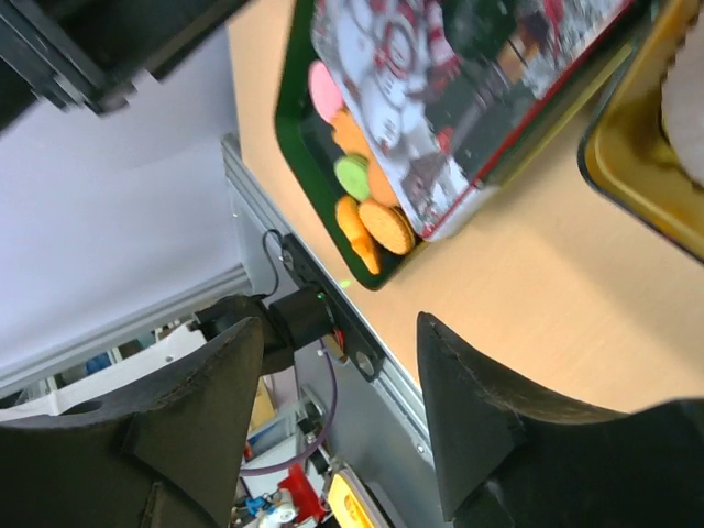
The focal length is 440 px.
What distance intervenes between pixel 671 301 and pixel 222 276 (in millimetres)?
754

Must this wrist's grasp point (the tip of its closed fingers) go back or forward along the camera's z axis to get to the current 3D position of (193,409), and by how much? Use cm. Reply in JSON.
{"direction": "back", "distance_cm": 6.2}

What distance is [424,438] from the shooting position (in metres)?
0.443

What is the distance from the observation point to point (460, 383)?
0.295ft

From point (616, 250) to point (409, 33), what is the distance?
13.3 centimetres

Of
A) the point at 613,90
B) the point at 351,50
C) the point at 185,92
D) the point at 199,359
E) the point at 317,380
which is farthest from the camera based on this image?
the point at 317,380

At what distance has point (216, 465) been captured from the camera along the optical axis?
10.1 cm

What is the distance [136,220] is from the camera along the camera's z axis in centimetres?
64.0

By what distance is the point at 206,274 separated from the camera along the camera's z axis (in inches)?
32.05

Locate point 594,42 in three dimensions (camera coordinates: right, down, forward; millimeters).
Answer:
(70, -65, 125)

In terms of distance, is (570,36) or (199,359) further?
(570,36)

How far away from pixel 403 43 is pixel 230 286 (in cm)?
69.3

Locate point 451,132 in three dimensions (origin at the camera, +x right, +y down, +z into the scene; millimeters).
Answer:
(42, -58, 189)

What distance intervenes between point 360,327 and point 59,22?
0.372 m

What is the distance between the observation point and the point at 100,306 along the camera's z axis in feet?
2.361

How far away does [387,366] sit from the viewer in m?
0.452

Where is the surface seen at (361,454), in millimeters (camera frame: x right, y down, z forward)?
(11, 289, 667)

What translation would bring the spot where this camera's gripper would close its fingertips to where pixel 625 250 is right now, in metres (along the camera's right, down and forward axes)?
(0.123, -0.027, 0.038)

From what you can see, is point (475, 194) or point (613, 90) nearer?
point (613, 90)

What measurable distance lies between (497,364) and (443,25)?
14.2cm

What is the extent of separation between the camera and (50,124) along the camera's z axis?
1.561 ft

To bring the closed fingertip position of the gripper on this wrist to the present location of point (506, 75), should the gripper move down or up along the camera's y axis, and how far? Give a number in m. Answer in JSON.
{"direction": "up", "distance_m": 0.088}

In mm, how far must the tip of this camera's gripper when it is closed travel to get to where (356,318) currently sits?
321

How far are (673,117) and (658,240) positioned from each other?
5.2cm

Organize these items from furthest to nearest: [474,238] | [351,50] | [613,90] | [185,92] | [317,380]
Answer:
[317,380], [185,92], [474,238], [351,50], [613,90]

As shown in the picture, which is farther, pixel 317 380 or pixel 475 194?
pixel 317 380

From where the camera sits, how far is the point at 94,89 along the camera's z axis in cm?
13.3
